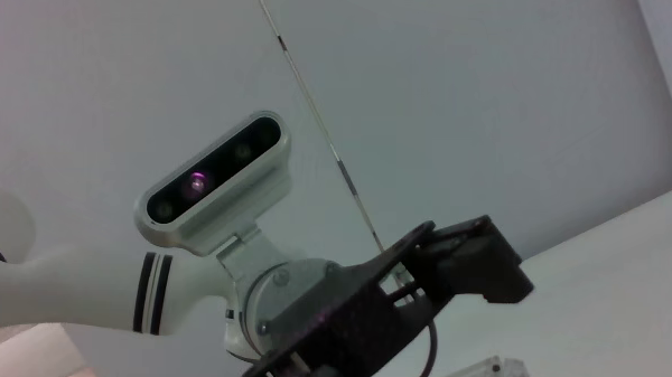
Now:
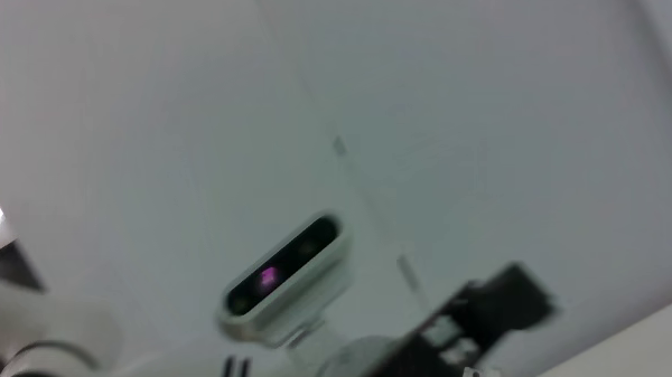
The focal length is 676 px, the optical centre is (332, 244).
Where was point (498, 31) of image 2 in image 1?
out of view
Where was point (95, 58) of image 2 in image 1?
out of view
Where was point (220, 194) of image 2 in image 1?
[150, 81]
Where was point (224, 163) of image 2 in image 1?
[156, 47]
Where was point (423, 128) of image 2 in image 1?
[374, 23]
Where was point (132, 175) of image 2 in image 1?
[52, 53]
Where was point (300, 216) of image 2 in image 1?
[238, 112]
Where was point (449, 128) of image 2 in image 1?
[401, 25]
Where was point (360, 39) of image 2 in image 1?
out of view
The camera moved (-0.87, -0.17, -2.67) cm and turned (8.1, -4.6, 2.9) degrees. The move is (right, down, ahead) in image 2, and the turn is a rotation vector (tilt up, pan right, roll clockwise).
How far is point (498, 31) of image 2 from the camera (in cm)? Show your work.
Match in image 1: out of view, so can't triangulate
Depth ≈ 73.7 cm
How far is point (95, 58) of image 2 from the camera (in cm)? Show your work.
Match in image 1: out of view, so can't triangulate
Depth ≈ 72.3 cm
